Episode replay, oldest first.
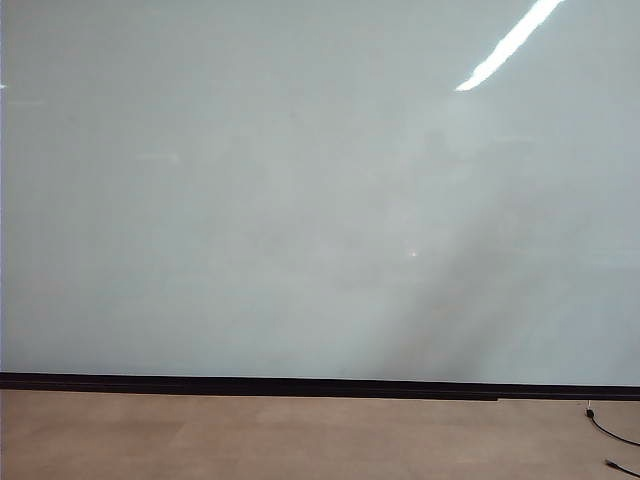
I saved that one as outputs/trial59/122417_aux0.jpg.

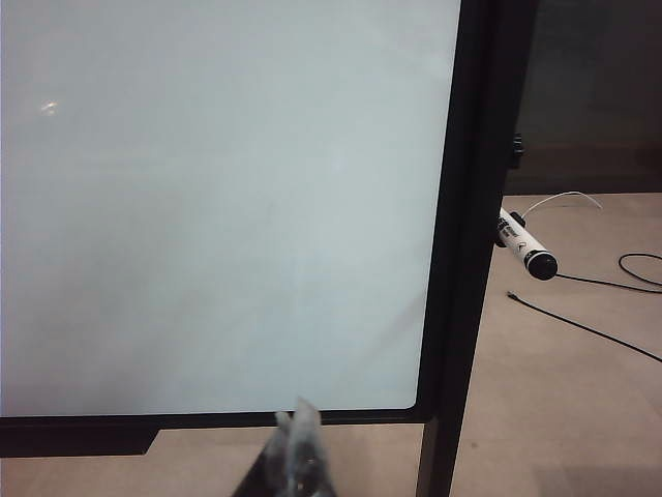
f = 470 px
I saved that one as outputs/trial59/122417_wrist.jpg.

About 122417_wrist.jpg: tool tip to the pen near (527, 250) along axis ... 16.5 cm
